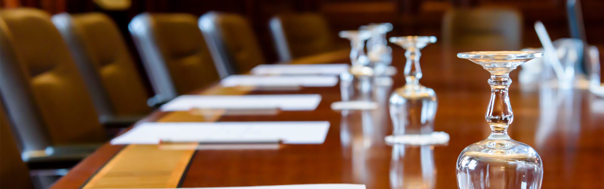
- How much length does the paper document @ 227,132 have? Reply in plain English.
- Tip to tip, the paper document @ 227,132 measures about 0.3 m.
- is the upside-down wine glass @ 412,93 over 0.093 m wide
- No
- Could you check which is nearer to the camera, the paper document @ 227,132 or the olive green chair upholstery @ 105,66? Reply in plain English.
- Between the olive green chair upholstery @ 105,66 and the paper document @ 227,132, the nearer to the camera turns out to be the paper document.
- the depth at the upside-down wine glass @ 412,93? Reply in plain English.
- The z-distance from the camera to the upside-down wine glass @ 412,93 is 1.3 m.
